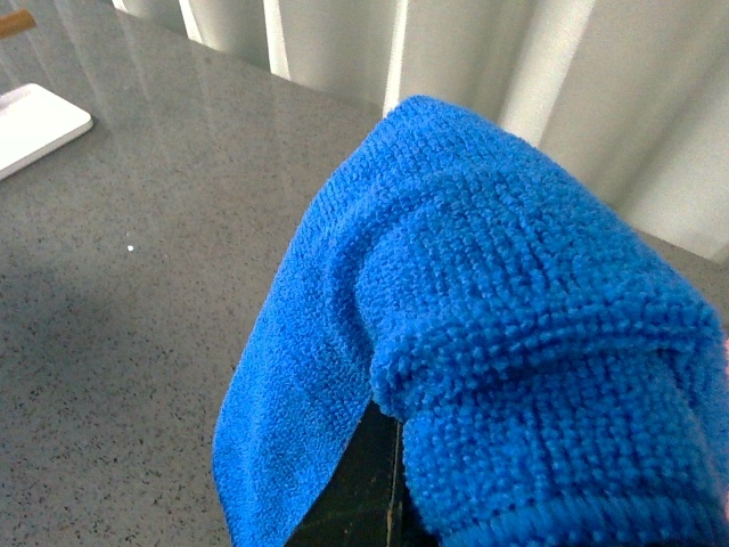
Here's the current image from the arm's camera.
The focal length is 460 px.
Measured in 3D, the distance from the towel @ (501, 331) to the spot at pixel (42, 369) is 0.374 meters.
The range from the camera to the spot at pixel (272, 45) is 0.553 meters.
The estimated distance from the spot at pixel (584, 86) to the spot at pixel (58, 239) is 0.485 meters.
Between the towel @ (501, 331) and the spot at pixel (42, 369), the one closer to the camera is the towel @ (501, 331).
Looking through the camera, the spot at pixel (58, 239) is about 0.403 meters away.
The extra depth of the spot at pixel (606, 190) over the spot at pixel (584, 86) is 0.102 meters.
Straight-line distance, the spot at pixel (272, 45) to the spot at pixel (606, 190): 0.427 meters.
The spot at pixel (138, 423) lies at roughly 0.310 meters from the camera.
